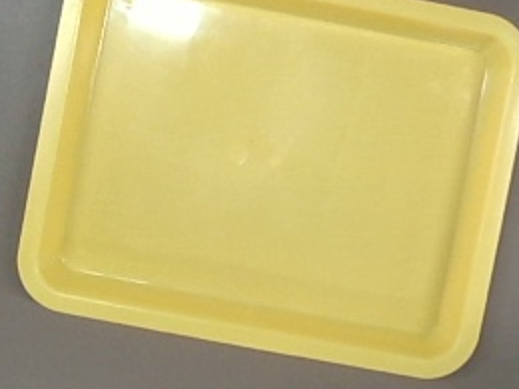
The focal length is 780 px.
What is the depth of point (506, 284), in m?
0.580
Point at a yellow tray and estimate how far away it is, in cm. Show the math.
Position in the image: (276, 150)
Edge pixels: (43, 118), (504, 205)
Apparent span = sqrt((504 - 43)**2 + (205 - 118)**2) = 469 px
True span ~ 33.4 cm
Distance from the camera = focal length * true span / apparent span = 780 * 33.4 / 469 = 55.5 cm
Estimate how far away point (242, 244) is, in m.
0.575
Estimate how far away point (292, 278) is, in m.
0.577
